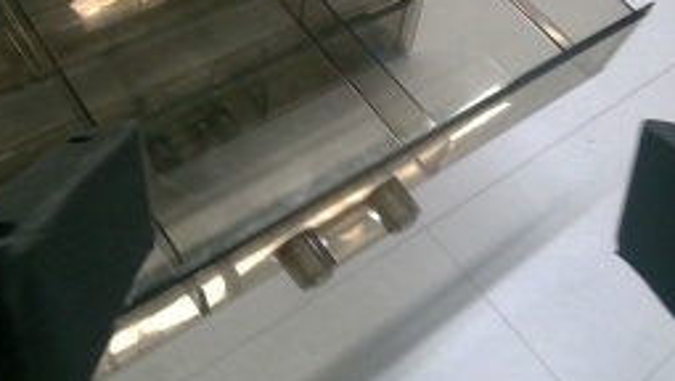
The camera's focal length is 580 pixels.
Input: Depth check: which is nearer the camera, point 239,14 or point 51,242? Tell me briefly.
Output: Pretty sure it's point 51,242.
Input: I'm wondering how far point 496,96 is from point 51,242. (in millimeters) Tell me briefly.
Output: Around 109 millimeters.
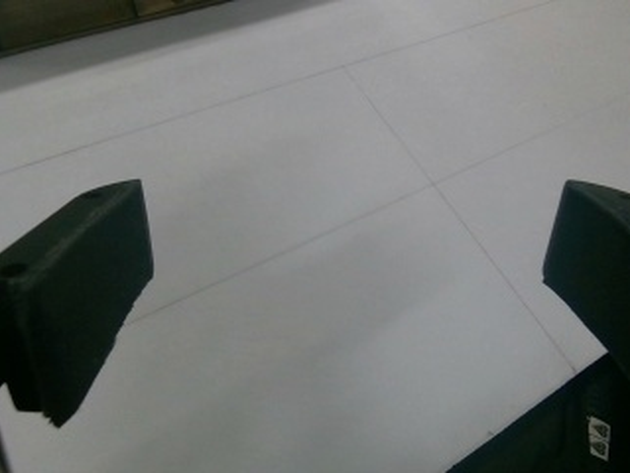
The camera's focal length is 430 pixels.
Input: Depth check: which is nearer the camera, point 317,170 or point 558,73? Tell me briefly.
Output: Pretty sure it's point 317,170.
Input: I'm wondering how far point 262,184 is from point 512,105. (in millimeters) Tell me briefly.
Output: Around 158 millimeters.
